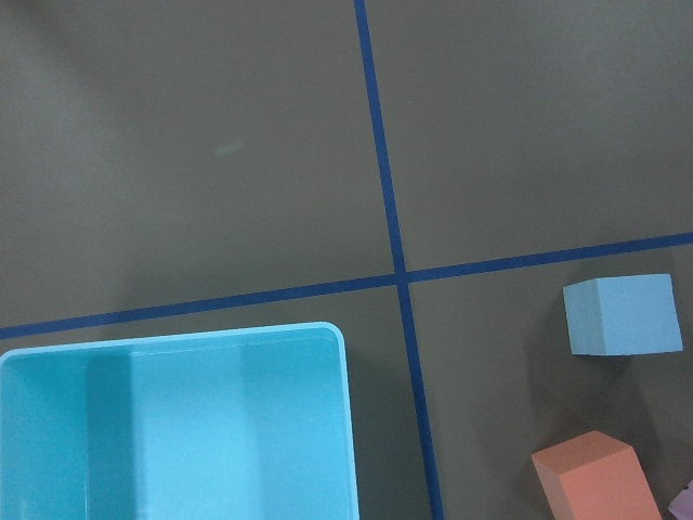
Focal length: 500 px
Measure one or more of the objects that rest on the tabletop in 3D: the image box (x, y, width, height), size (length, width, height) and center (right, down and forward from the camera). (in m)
light blue cube: [563, 274, 119, 81]; [0.065, 0.060, 0.059]; [0.223, 0.046, 0.415] m

